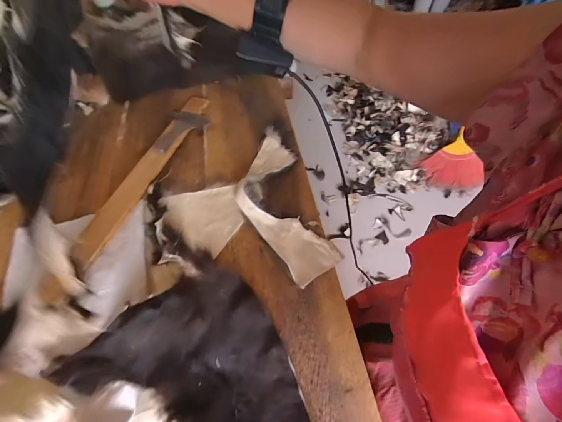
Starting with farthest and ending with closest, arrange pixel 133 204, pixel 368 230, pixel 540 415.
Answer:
pixel 368 230 > pixel 133 204 > pixel 540 415

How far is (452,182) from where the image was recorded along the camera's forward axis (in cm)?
155.4

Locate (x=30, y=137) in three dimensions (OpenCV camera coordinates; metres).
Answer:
(-0.257, -0.076, 0.290)

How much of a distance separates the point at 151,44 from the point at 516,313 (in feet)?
2.652

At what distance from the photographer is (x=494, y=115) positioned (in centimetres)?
22.9

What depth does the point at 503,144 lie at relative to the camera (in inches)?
9.01

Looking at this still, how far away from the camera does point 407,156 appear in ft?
5.400

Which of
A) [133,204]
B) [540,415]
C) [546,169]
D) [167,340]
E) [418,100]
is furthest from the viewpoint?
[133,204]

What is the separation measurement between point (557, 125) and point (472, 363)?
17.0cm

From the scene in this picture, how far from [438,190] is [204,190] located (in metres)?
1.458

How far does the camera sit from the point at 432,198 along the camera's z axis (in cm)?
156.3

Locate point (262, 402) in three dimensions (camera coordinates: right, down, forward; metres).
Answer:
(-0.023, 0.242, 0.356)

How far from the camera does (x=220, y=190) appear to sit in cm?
52.1

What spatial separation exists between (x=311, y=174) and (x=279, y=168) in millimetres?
1089

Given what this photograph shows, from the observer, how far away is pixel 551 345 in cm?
16.0

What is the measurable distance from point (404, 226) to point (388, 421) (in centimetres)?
121.6

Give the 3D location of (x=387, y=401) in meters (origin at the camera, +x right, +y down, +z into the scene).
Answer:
(0.144, 0.258, 0.383)

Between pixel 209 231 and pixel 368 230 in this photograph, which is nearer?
pixel 209 231

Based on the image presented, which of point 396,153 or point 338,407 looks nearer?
point 338,407

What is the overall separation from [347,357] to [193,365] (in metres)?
0.209

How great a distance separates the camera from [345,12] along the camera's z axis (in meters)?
0.317

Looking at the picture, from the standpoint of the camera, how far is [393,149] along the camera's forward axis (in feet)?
5.459

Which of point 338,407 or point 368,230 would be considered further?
point 368,230
